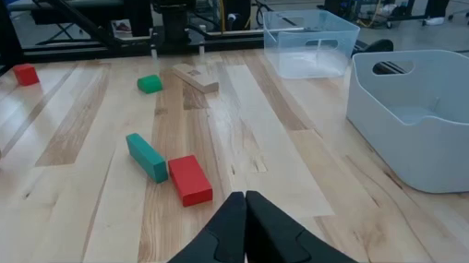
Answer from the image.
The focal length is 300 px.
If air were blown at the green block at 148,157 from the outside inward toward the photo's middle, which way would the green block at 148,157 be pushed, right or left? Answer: right
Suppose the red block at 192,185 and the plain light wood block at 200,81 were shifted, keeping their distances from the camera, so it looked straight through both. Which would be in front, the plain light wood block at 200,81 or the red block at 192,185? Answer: the red block
